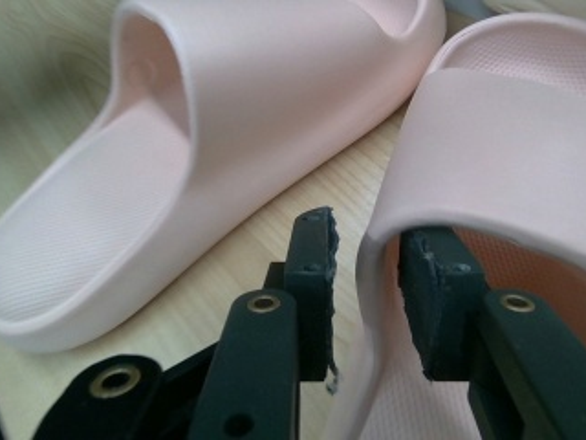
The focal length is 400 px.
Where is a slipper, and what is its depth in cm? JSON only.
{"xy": [255, 83], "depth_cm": 14.6}
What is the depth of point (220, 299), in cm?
17.8
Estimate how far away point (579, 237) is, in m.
0.073
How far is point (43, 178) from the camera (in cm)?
19.0
